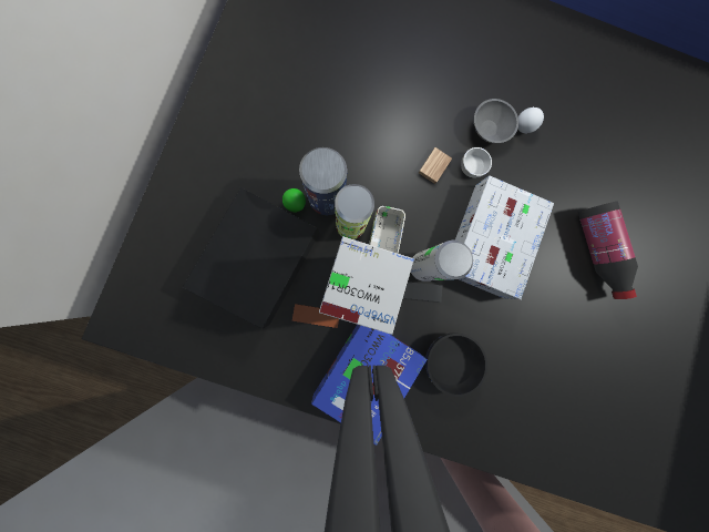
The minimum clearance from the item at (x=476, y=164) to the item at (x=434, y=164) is 1.8cm.
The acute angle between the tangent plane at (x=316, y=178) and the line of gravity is 90°.
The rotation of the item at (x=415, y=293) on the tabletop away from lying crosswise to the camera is 6°.
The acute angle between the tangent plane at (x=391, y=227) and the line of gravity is 89°.
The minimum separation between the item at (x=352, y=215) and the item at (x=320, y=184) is 0.6cm.
